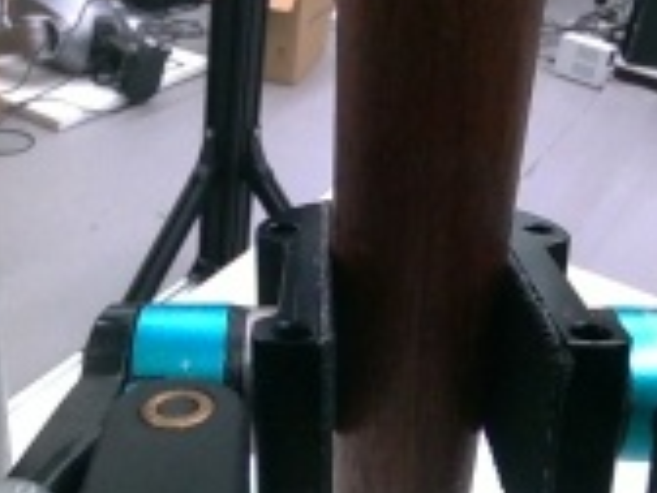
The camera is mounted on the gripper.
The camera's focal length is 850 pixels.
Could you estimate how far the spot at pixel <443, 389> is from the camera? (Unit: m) 0.096 m
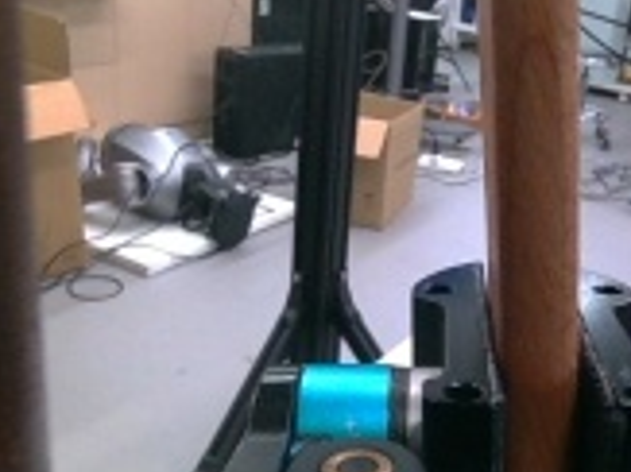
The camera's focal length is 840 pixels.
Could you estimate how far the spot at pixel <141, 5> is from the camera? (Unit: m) 3.206 m
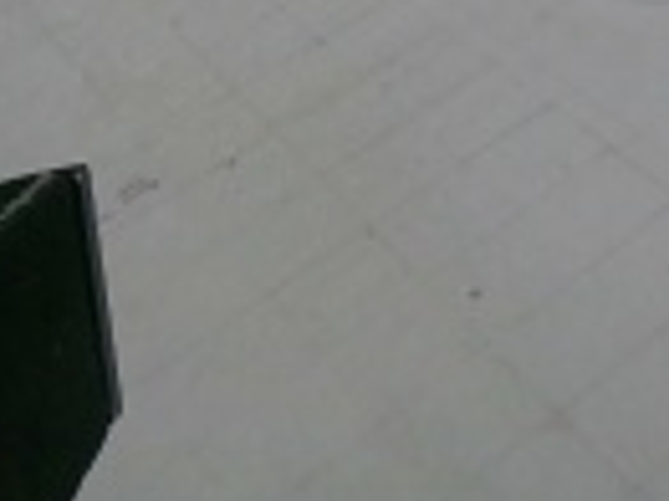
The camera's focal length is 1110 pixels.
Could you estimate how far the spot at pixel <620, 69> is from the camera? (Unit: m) 0.236 m
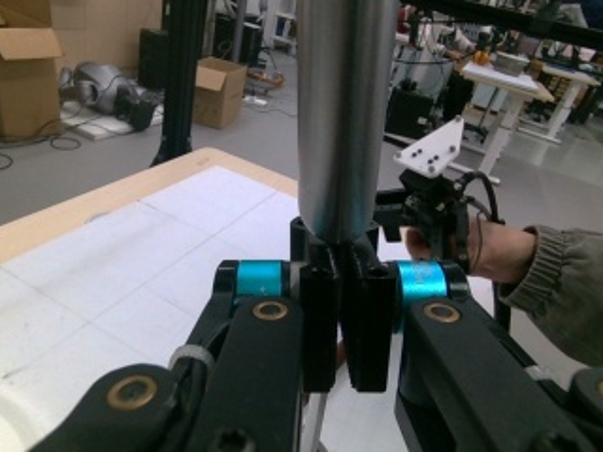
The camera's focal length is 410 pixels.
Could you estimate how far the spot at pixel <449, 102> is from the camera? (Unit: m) 3.752 m
